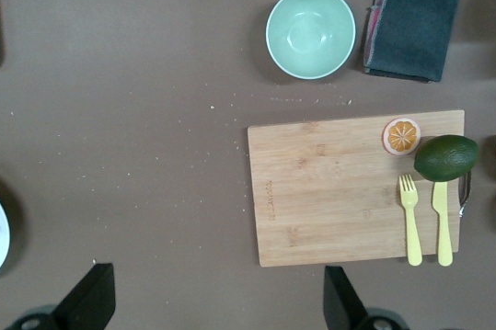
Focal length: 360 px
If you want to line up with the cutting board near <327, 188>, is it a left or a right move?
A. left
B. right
B. right
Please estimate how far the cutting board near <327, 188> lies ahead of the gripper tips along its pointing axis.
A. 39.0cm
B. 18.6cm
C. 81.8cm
A. 39.0cm
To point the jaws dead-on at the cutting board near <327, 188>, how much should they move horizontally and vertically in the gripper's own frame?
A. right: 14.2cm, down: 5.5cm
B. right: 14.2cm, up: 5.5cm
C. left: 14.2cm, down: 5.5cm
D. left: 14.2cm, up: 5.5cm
A. right: 14.2cm, down: 5.5cm
